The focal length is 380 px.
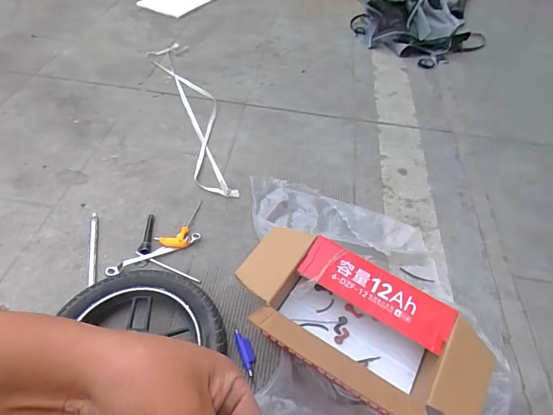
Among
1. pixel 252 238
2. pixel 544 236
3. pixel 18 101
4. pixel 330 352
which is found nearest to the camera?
pixel 330 352

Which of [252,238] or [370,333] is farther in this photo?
[252,238]

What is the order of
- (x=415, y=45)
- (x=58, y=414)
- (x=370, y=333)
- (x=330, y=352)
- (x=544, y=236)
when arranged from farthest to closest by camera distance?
1. (x=415, y=45)
2. (x=544, y=236)
3. (x=370, y=333)
4. (x=330, y=352)
5. (x=58, y=414)

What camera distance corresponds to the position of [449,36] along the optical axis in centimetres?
189.7

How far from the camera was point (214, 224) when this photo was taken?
3.439 ft

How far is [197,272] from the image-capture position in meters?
0.933

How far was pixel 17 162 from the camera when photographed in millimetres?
1162

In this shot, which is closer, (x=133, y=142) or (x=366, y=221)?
(x=366, y=221)

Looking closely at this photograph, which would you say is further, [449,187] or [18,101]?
[18,101]

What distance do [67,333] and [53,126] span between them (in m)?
1.314

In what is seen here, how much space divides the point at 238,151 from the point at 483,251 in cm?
77.6

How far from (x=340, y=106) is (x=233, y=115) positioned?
1.392 feet

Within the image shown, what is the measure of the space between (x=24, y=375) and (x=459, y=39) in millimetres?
2215

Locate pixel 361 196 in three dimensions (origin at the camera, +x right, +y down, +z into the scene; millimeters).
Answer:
(257, -34, 1154)

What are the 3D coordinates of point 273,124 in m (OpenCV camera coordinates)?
(-0.009, -0.294, 1.349)

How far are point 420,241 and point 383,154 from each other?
382 mm

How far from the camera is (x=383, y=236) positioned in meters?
1.040

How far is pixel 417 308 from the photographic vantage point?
75.9cm

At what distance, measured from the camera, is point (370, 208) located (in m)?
1.115

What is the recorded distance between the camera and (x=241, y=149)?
1.243 m

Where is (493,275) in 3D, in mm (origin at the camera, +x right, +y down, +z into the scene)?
(561, 176, 987)

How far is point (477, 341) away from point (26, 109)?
154.7 cm

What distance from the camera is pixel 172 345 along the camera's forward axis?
229 millimetres
